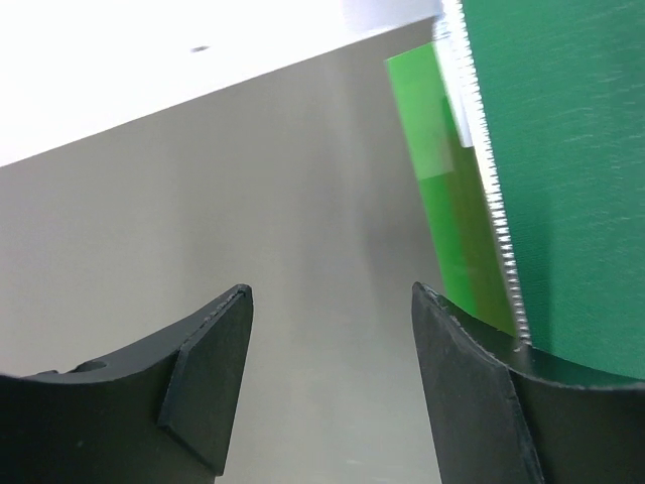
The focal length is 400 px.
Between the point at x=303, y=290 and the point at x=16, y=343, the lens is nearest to the point at x=303, y=290.
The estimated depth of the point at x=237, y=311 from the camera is 12.8 centimetres.
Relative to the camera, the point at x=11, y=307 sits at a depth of 29.9 centimetres.
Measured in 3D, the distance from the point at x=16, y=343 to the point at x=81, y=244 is 9.8 centimetres.
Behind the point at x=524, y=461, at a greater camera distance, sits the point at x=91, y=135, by 21.5 centimetres.
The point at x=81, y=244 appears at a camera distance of 27.6 centimetres.
